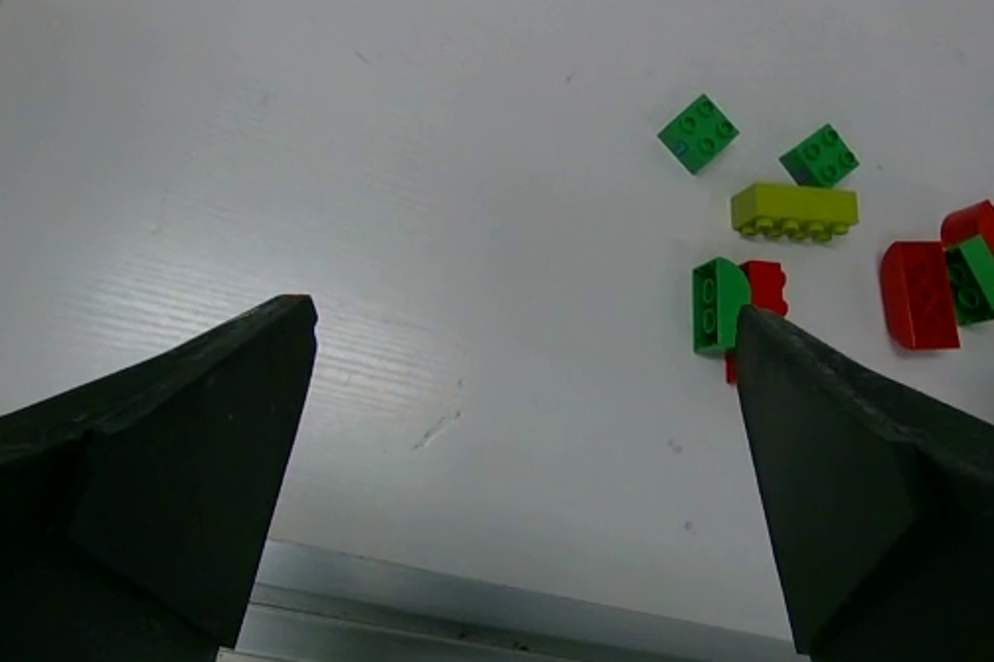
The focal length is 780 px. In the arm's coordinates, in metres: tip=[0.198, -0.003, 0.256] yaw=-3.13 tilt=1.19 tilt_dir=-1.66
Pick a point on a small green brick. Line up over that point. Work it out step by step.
Small green brick: at (698, 135)
Spot straight below the gripper: (409, 408)
Gap right in the image: about 0.149 m
Gap up in the image: about 0.152 m
Image right, in the arm's axes = (cos(yaw), sin(yaw)) = (cos(-3.13), sin(-3.13)) = (-1.000, -0.012)
Image up, in the arm's axes = (-sin(yaw), cos(yaw)) = (0.012, -1.000)
Move = gap right * image right + gap up * image up = 0.149 * (-1.000, -0.012) + 0.152 * (0.012, -1.000) = (-0.147, -0.154) m
New position = tip + move = (0.198, -0.003) + (-0.147, -0.154) = (0.051, -0.157) m
Distance to move = sqrt((-0.147)^2 + (-0.154)^2) = 0.213 m
Lined up already (within 0.02 m)? 0.213 >= 0.02, so no
